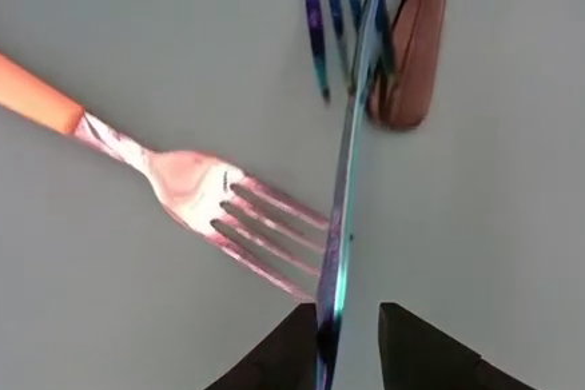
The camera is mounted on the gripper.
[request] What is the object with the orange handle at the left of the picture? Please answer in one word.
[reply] Fork
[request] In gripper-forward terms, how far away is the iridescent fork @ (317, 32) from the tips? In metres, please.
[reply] The along-axis distance from the fingertips to the iridescent fork @ (317, 32) works out to 0.053m.
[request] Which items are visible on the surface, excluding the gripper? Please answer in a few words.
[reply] Forks and other metallic utensils
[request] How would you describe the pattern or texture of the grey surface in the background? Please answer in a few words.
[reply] Plain and smooth
